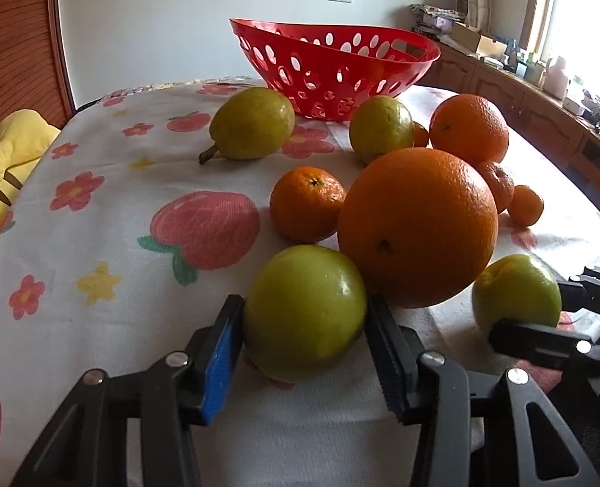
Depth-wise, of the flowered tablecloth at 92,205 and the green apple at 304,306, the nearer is the green apple.
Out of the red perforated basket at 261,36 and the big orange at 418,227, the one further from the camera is the red perforated basket.
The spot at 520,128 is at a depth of 109 centimeters.
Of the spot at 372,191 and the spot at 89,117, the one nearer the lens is the spot at 372,191.
